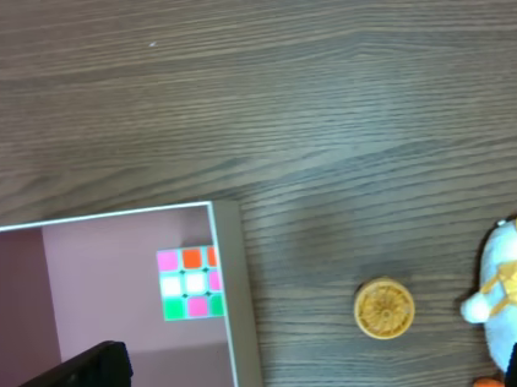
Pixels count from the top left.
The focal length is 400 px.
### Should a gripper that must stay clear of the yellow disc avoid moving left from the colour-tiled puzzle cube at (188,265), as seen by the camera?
no

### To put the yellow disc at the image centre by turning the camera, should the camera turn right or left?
right

